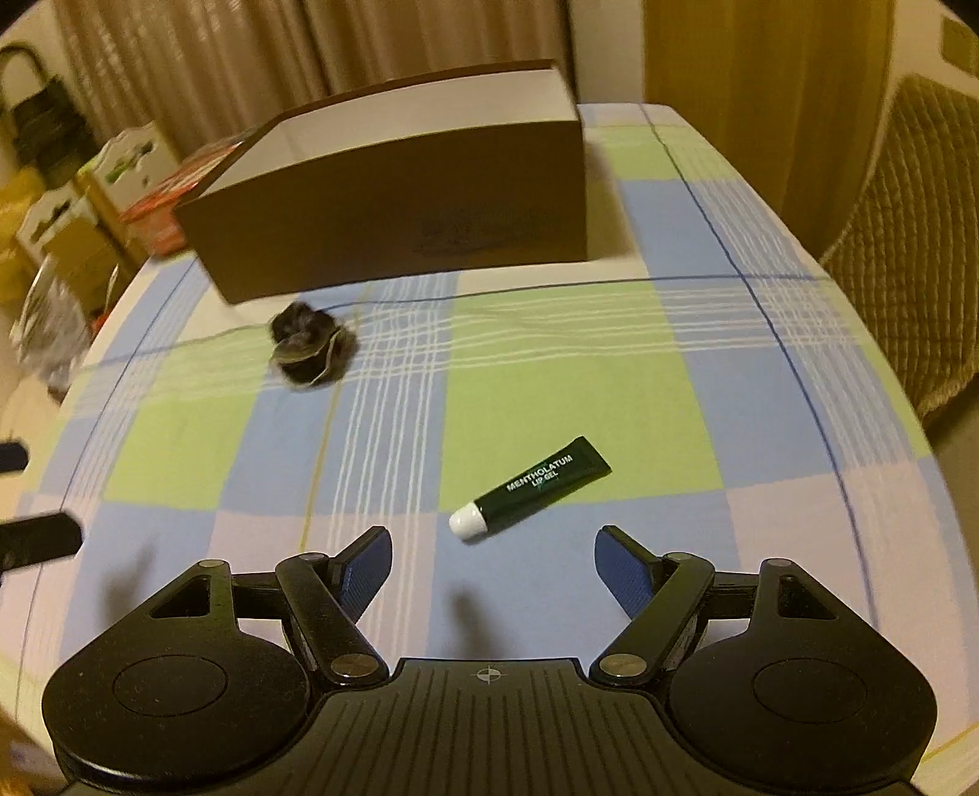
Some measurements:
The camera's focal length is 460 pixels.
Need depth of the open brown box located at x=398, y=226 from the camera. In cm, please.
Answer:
31.4 centimetres
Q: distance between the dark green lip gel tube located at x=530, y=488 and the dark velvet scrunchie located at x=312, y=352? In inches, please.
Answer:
6.6 inches
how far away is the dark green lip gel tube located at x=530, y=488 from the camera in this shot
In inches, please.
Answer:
8.5 inches
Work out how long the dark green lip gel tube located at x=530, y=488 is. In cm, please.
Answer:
8.2 centimetres
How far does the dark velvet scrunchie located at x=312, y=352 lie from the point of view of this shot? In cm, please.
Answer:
27.8 centimetres
